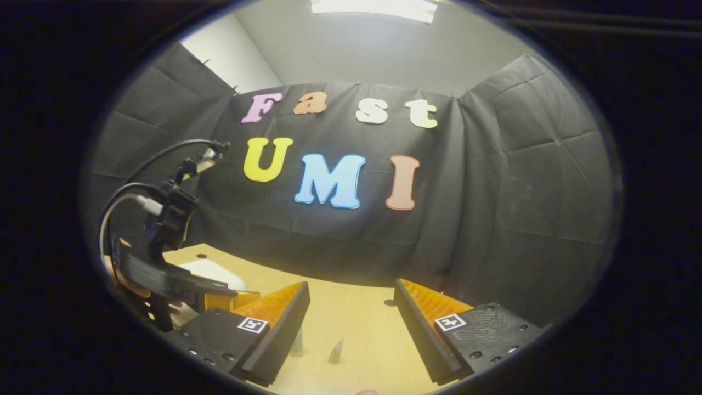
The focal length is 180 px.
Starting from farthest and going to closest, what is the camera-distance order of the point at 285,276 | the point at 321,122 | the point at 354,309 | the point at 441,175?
1. the point at 321,122
2. the point at 441,175
3. the point at 285,276
4. the point at 354,309

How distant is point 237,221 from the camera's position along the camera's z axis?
2.834ft

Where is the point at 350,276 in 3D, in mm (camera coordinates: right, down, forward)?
(-12, 420, 816)

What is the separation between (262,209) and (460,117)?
52.69 inches

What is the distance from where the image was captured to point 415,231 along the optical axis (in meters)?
0.82

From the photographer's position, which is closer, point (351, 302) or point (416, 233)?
point (351, 302)

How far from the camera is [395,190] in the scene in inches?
33.16

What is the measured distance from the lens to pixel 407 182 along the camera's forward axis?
2.765ft

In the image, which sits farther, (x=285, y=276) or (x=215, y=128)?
(x=215, y=128)

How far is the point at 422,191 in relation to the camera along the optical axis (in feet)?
2.75

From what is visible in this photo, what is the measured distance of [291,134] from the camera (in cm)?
91.2

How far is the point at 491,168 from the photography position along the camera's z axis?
0.62 m

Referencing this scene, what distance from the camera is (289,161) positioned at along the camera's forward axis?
894mm

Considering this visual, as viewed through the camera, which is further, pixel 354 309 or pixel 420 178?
pixel 420 178

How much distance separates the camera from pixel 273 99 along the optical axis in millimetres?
954

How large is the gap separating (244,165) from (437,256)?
1.24 meters

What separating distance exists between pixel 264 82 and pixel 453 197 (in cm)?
250.9

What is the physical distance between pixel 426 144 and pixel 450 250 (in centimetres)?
66.1

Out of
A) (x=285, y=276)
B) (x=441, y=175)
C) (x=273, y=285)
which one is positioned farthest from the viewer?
(x=441, y=175)

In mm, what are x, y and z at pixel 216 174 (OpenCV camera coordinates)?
(-908, -218, 898)

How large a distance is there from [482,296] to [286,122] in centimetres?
145.8

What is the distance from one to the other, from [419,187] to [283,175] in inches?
28.23

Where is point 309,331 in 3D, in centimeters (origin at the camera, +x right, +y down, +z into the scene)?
(-11.9, 40.0, 34.3)
